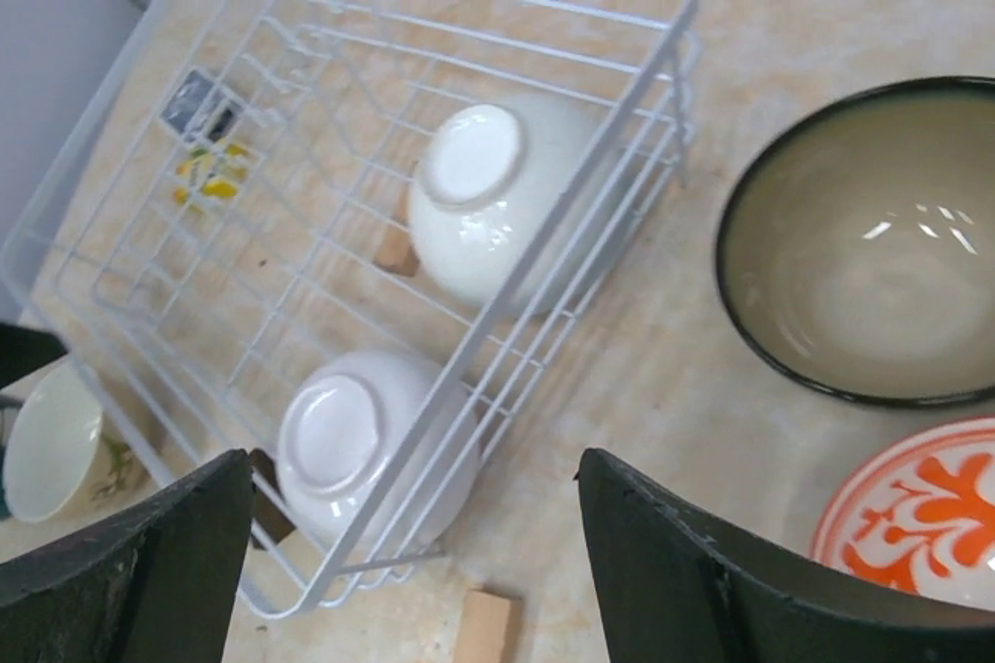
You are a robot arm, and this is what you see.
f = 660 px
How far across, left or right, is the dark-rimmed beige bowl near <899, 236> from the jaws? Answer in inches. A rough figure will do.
8 inches to the right

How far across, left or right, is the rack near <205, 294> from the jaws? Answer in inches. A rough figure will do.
7 inches to the left

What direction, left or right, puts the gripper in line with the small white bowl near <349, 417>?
Left

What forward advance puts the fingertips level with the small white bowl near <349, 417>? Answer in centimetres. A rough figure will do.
11 centimetres

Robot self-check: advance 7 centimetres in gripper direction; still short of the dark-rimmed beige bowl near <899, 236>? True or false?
True

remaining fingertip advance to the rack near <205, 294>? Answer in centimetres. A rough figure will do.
31 centimetres

